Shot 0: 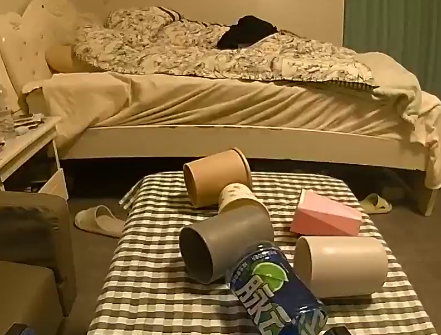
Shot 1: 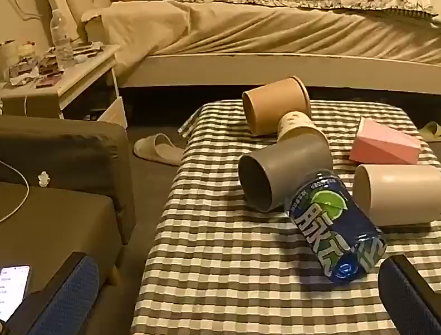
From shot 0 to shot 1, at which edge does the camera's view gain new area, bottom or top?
bottom
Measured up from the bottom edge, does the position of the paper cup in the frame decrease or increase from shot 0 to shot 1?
increase
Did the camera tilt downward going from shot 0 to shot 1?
yes
